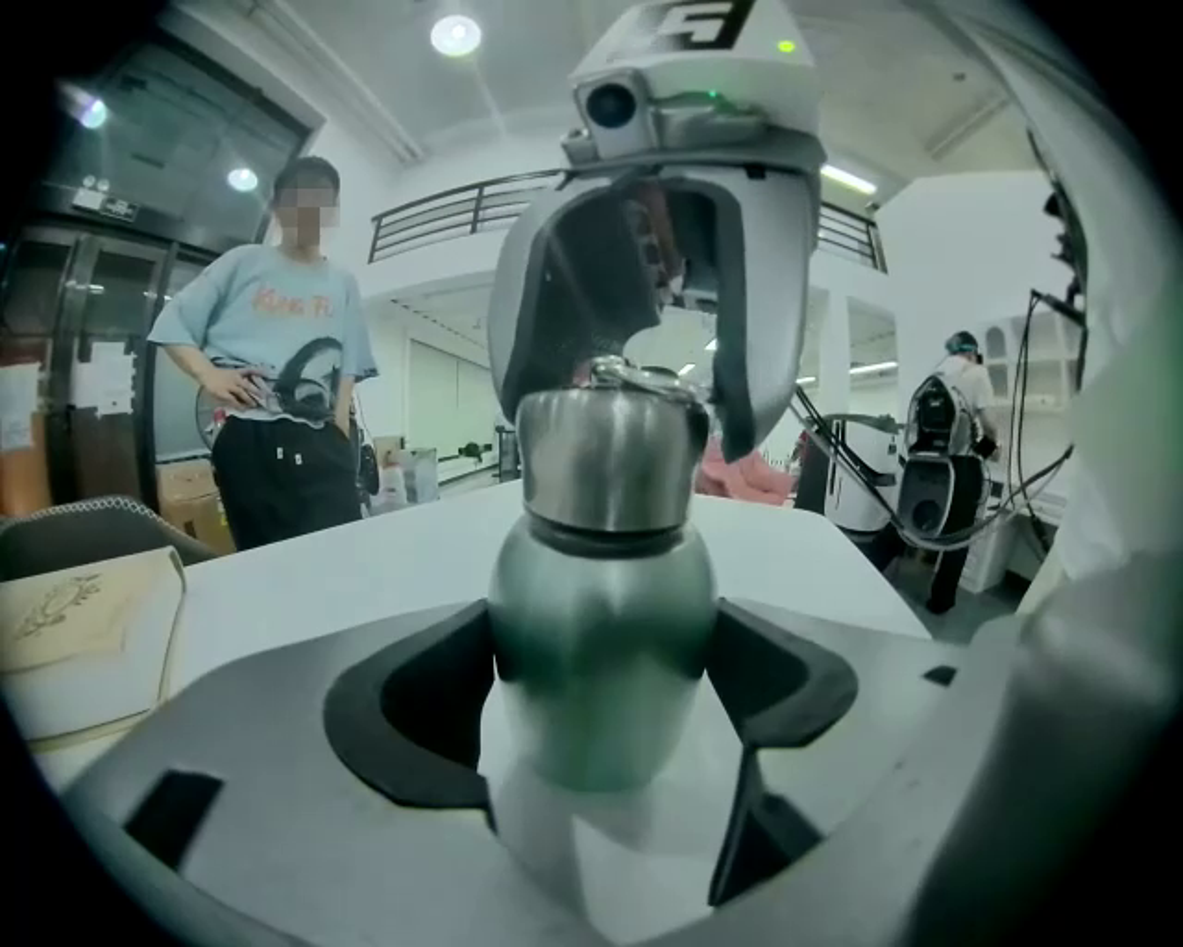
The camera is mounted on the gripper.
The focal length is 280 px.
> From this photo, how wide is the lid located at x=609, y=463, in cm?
Roughly 5.0 centimetres.
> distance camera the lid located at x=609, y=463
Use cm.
The camera is 6.8 centimetres from the lid located at x=609, y=463.
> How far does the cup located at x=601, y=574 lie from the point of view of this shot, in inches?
Roughly 2.8 inches.
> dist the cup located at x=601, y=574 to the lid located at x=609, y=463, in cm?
Roughly 2.9 centimetres.
